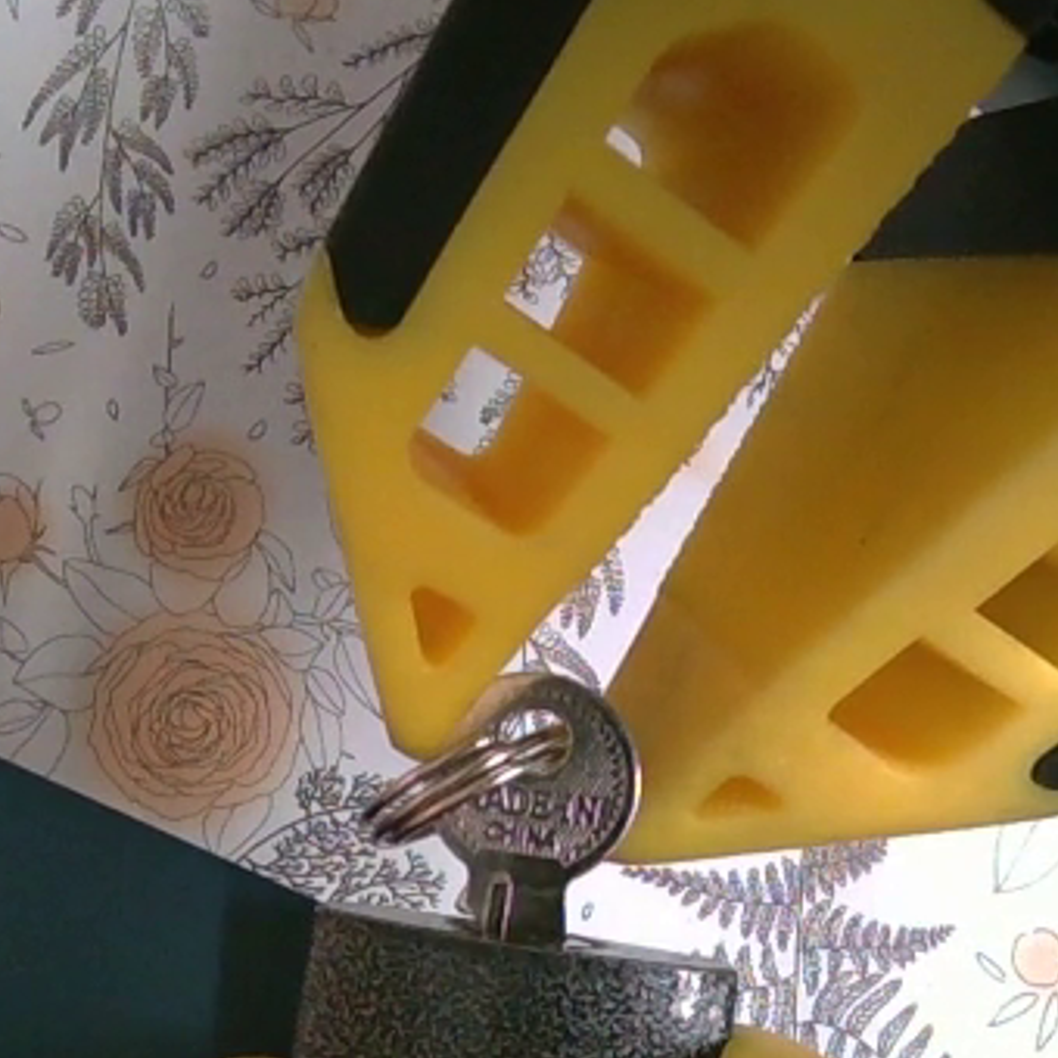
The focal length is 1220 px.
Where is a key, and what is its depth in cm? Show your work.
Location: (539, 829)
Edge pixels: (499, 937), (580, 686)
Apparent size = sqrt((580 - 499)**2 + (937 - 686)**2) = 264 px
Real size ~ 2.0 cm
Depth = focal length * real size / apparent size = 1220 * 2.0 / 264 = 9.2 cm
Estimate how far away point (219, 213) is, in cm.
25.6
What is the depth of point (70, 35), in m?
0.27
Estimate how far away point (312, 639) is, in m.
0.24
